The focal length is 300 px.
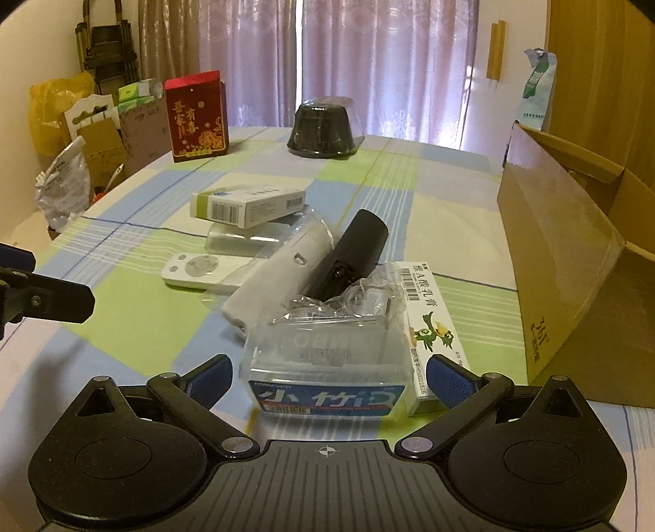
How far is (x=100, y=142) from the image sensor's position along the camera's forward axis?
837 millimetres

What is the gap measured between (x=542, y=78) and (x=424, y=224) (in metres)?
0.350

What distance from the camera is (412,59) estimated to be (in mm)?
1068

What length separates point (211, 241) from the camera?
271 mm

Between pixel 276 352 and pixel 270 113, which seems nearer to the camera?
pixel 276 352

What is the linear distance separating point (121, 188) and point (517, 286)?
59.5 cm

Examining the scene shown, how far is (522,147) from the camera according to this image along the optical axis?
0.287 m

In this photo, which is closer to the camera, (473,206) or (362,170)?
(473,206)

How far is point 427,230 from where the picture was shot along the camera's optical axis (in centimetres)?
33.2

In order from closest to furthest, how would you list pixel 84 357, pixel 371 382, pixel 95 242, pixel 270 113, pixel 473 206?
1. pixel 371 382
2. pixel 84 357
3. pixel 95 242
4. pixel 473 206
5. pixel 270 113

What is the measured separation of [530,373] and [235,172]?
469 mm

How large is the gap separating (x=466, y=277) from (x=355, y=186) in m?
0.212

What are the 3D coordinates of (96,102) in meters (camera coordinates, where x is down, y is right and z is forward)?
(-0.869, -1.112, 0.959)

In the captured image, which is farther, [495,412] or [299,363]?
[299,363]

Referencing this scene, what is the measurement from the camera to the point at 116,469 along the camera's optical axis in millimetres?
40

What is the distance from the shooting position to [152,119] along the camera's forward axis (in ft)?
3.291

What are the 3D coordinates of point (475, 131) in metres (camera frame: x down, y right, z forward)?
(-0.622, 0.605, 1.043)

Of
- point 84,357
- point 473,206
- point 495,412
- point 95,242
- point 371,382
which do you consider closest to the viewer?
point 495,412

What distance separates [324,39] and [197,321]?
146.3 cm

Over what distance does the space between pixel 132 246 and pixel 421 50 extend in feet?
4.545

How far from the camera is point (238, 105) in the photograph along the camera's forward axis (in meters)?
1.376

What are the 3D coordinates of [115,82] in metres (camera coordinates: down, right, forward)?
(-1.210, -1.282, 1.206)

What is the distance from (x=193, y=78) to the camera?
0.404 m
